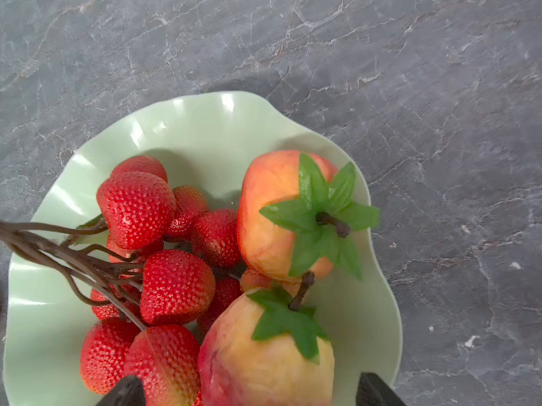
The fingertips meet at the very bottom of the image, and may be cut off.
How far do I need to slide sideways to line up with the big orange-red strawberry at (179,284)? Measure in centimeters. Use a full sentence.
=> Measured sideways from the fingers, the position of the big orange-red strawberry at (179,284) is 3.4 centimeters left.
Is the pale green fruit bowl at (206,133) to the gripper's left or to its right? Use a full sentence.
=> Aligning the TCP with the pale green fruit bowl at (206,133) requires a shift to the left.
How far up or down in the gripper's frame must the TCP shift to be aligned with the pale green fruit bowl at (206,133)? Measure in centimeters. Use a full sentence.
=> The up/down offset of the pale green fruit bowl at (206,133) from the tool axis, in the gripper frame, is 5.1 centimeters up.
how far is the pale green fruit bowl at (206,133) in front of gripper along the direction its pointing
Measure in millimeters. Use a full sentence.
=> Along the tool axis, the pale green fruit bowl at (206,133) sits beyond the tool tip by 130 millimeters.
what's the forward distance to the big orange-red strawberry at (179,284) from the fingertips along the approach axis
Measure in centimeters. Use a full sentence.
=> The fingertips would come level with the big orange-red strawberry at (179,284) after a forward move of 5.9 centimeters.
